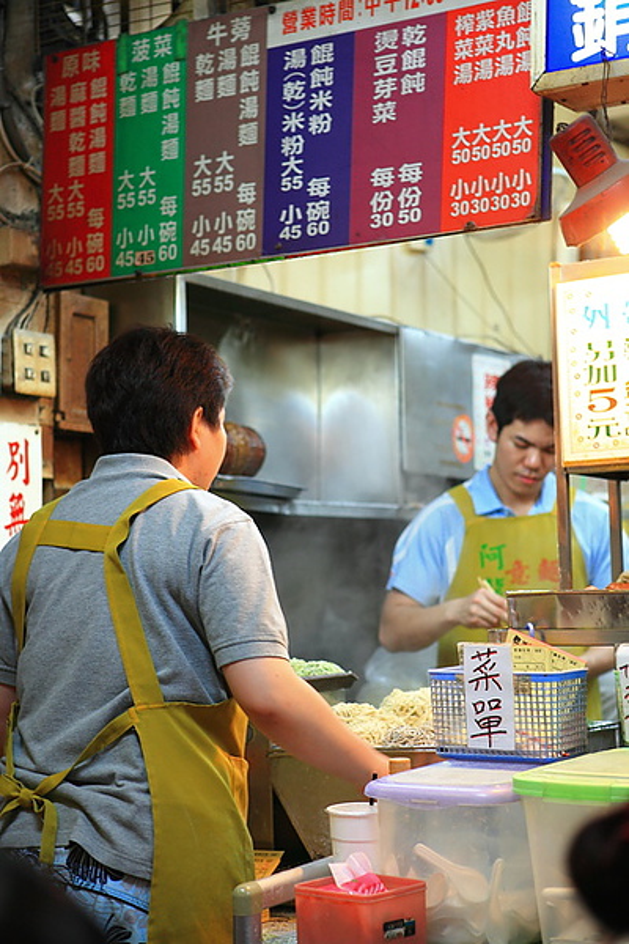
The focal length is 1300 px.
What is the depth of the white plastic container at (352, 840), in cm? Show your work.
Edge pixels: (374, 803), (374, 871)
Real size ≈ 12.6 cm
Size in the image = 871 - 803 = 68 px
Distance = focal length · real size / size in the image = 1300 · 12.6 / 68 = 240.9 cm
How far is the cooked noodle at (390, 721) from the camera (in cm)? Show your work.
Edge pixels: (334, 710), (431, 705)
Real size ≈ 25.8 cm
Size in the image = √((431 - 334)² + (710 - 705)²) = 97 px
Distance = focal length · real size / size in the image = 1300 · 25.8 / 97 = 345.8 cm
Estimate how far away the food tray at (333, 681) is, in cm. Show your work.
Edge pixels: (308, 683), (356, 677)
Real size ≈ 14.0 cm
Size in the image = √((356 - 308)² + (683 - 677)²) = 48 px
Distance = focal length · real size / size in the image = 1300 · 14.0 / 48 = 379.2 cm
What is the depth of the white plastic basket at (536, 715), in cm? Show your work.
Edge pixels: (432, 713), (587, 718)
Real size ≈ 30.4 cm
Size in the image = √((587 - 432)² + (718 - 713)²) = 155 px
Distance = focal length · real size / size in the image = 1300 · 30.4 / 155 = 255.0 cm
